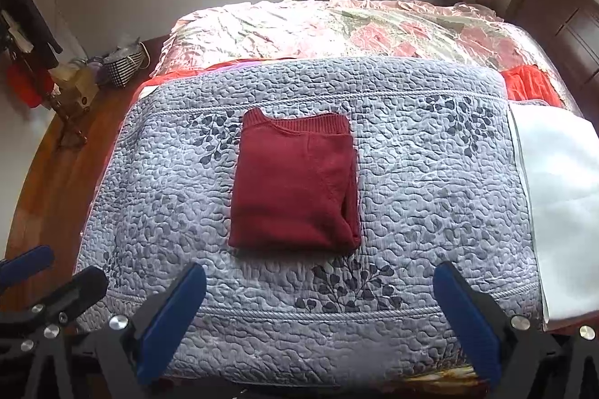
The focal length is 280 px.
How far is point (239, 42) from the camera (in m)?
1.137
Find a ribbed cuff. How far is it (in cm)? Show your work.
Pixel: (330, 123)
Opposite edges: (242, 117), (348, 124)
Size in the image = √((348 − 242)² + (124 − 117)²) = 106 px
Real size ≈ 23.5 cm
Distance from the camera = focal length × real size / size in the image = 280 × 23.5 / 106 = 62.1 cm
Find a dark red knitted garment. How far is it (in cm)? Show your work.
Pixel: (294, 188)
Opposite edges: (235, 177), (356, 184)
Size in the image = √((356 − 235)² + (184 − 177)²) = 121 px
Real size ≈ 22.7 cm
Distance from the camera = focal length × real size / size in the image = 280 × 22.7 / 121 = 52.5 cm
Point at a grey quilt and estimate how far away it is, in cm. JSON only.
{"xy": [440, 191], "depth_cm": 52.3}
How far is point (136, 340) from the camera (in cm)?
6.9
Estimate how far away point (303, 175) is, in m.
0.502
